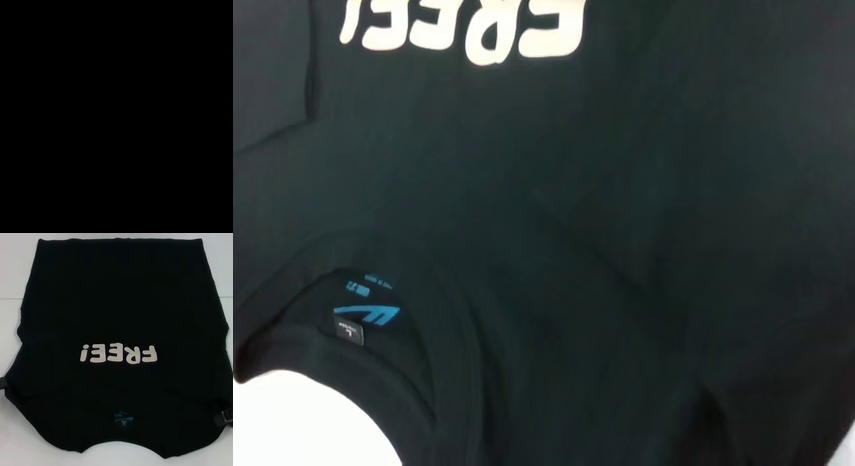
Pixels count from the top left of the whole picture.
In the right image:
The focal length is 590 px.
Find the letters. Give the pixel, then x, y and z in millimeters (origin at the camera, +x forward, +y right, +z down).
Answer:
(478, 42), at (299, -36, -97)

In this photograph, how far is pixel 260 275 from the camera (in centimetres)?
34.8

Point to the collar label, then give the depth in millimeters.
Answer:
(365,312), 302 millimeters

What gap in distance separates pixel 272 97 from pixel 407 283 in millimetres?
178

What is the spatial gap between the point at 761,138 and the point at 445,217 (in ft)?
0.49

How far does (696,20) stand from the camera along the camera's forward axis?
9.38 inches

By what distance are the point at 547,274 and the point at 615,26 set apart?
0.11 m

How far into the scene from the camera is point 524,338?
0.25 meters

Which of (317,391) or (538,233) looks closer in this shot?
(538,233)

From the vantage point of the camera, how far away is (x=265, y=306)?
339 mm

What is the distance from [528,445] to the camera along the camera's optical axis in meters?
0.24

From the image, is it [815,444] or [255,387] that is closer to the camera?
[815,444]

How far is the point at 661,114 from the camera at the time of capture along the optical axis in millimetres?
238

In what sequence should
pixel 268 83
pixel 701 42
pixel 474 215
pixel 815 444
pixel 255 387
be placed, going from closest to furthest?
pixel 815 444, pixel 701 42, pixel 474 215, pixel 255 387, pixel 268 83

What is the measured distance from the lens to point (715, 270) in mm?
216

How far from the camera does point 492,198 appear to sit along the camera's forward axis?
275mm

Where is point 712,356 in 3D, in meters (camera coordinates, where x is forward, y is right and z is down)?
(0.212, 0.058, 0.043)

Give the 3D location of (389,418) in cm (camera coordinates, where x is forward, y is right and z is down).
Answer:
(28.3, -7.6, 8.8)

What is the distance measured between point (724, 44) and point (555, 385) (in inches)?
5.92
